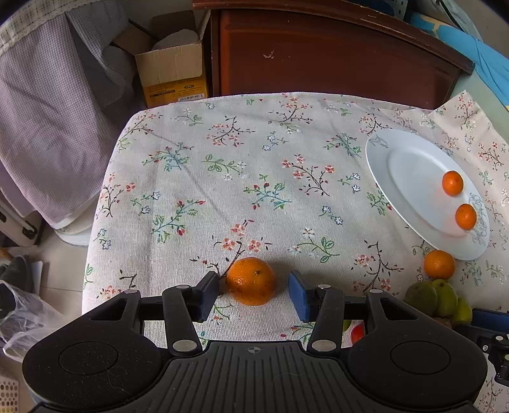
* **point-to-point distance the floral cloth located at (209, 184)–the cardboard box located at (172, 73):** 11.5 inches
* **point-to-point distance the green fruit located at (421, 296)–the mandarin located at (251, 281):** 5.1 inches
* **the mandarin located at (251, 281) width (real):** 1.2 inches
